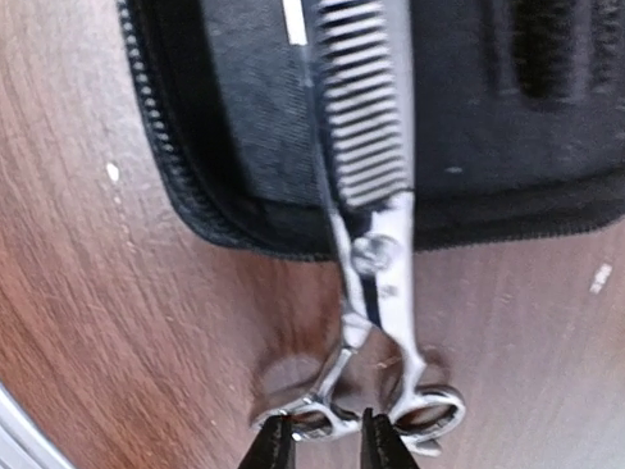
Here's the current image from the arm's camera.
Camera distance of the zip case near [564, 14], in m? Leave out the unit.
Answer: 0.058
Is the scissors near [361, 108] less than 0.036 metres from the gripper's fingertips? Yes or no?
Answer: no
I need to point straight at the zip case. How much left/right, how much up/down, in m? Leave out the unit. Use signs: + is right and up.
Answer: (+0.037, +0.091)
